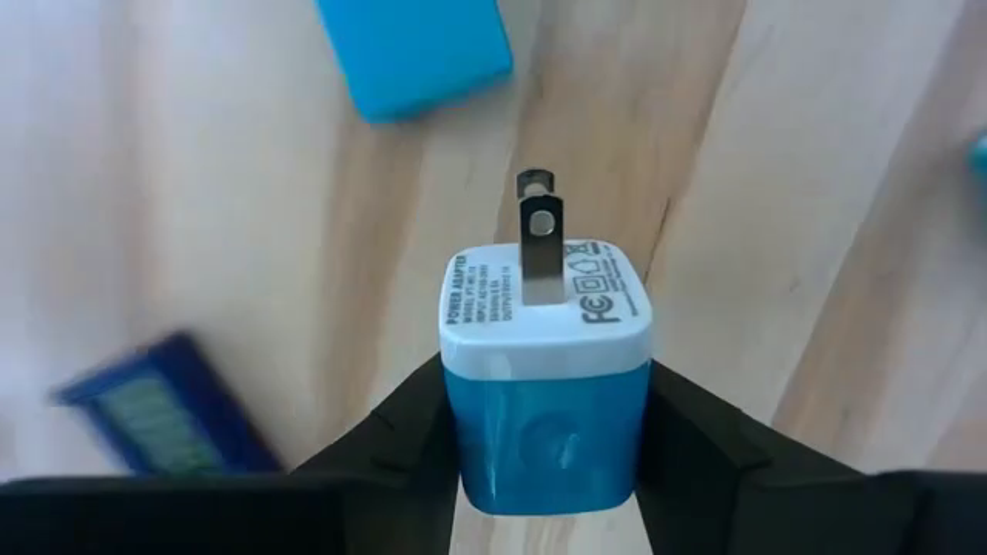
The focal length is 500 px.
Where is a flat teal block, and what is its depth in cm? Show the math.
Position in the image: (412, 56)
Endpoints: (338, 60), (511, 60)
Span in pixels = 511 - 338 = 173 px
Physical span ≈ 3.6 cm
Depth = focal length · physical span / span in pixels = 500 · 3.6 / 173 = 10.4 cm
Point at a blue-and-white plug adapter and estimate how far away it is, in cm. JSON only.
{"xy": [543, 384], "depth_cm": 7.0}
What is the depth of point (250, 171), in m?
0.128
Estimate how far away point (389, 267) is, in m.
0.134
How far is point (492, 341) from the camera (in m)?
0.068
